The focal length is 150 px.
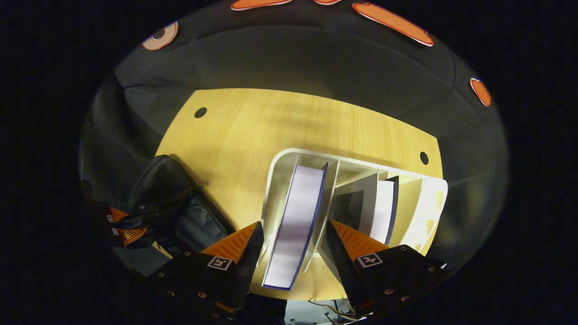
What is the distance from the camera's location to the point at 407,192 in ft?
0.689

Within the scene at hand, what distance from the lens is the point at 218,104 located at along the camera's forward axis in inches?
17.72

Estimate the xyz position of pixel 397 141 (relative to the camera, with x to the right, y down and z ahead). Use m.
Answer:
(0.357, -0.092, 0.380)

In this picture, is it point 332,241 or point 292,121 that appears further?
point 292,121

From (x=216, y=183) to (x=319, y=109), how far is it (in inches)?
15.63

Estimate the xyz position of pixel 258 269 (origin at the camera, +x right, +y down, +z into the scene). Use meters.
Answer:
(-0.087, 0.318, 0.291)

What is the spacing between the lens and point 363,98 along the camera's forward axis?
0.358 m

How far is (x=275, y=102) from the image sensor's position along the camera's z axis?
431 mm

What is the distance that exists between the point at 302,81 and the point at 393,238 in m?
0.512

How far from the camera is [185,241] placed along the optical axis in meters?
0.280

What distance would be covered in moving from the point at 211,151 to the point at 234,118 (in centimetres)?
14.5

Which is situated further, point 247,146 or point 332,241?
point 247,146

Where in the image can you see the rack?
(275,180)

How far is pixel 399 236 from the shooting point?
0.183 metres

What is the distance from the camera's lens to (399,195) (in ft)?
0.755

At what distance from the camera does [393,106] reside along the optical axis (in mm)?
331

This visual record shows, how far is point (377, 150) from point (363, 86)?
8.48 inches
